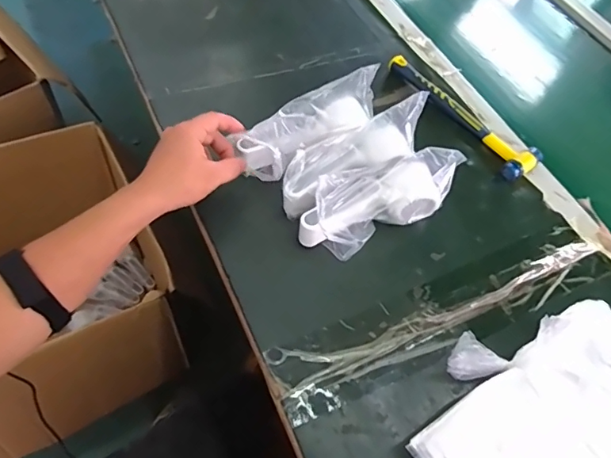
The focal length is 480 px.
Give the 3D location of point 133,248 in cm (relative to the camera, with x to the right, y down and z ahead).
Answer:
(-44.5, 5.0, 123.4)

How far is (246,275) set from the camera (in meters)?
0.552

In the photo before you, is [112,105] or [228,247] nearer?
[228,247]

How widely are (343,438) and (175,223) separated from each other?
32.06 inches

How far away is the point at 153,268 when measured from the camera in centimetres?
121.6

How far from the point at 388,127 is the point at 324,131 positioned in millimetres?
72

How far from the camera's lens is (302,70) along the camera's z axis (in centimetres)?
69.8

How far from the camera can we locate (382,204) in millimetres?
519

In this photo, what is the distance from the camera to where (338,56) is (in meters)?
0.721

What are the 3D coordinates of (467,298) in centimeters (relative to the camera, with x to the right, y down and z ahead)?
(17.4, 7.4, 52.3)

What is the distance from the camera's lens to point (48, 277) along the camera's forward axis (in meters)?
0.412

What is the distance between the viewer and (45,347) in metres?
0.732

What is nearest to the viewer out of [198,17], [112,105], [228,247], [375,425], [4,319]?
[4,319]

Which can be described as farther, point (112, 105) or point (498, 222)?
point (112, 105)

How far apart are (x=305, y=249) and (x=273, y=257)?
4.0 centimetres

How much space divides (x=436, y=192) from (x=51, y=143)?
0.810 metres

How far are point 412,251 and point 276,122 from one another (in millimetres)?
211

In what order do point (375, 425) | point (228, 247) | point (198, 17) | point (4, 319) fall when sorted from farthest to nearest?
point (198, 17) → point (228, 247) → point (375, 425) → point (4, 319)

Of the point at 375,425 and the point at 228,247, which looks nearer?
the point at 375,425

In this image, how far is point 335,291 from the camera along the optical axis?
20.00 inches

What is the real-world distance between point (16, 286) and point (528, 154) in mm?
589

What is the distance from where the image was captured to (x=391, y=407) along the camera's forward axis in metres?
0.447

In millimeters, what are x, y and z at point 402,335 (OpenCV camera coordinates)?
(97, 107, 488)
